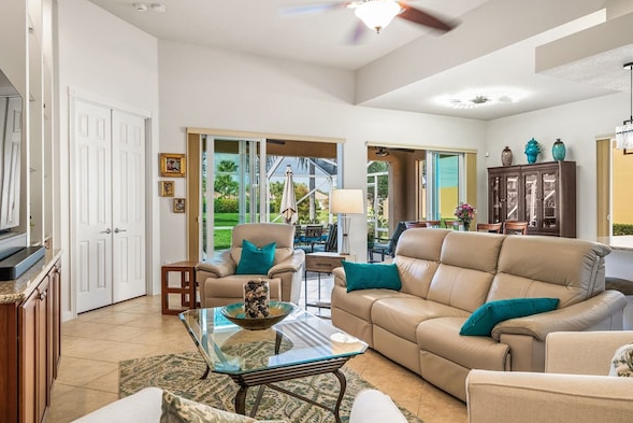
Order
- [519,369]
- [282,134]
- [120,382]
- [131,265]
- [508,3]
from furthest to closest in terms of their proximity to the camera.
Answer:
[282,134]
[131,265]
[508,3]
[120,382]
[519,369]

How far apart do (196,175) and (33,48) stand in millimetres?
2791

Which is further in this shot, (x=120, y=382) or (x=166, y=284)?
(x=166, y=284)

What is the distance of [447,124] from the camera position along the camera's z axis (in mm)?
7792

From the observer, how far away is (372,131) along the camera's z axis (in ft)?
23.2

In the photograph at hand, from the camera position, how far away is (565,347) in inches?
68.9

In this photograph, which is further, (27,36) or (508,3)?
(508,3)

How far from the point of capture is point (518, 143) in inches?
300

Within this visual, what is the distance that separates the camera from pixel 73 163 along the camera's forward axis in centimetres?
449

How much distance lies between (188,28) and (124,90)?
1100mm

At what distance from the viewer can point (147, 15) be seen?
4875mm

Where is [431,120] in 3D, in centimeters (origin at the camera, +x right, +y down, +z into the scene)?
(210, -166, 762)

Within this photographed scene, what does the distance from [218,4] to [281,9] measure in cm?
68

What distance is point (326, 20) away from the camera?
195 inches

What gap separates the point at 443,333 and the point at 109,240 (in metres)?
4.04

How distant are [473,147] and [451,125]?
675 mm

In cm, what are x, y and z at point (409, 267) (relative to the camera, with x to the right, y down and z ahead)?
(84, 50, 376)

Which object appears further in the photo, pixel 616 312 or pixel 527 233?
pixel 527 233

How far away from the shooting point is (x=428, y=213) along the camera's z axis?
8357mm

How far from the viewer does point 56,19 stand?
4212 millimetres

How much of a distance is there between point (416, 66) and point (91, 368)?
4.89 metres

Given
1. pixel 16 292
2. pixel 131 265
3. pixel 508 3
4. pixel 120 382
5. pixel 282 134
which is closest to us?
pixel 16 292

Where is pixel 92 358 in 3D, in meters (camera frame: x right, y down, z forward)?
(-1.74, 1.15, 3.30)
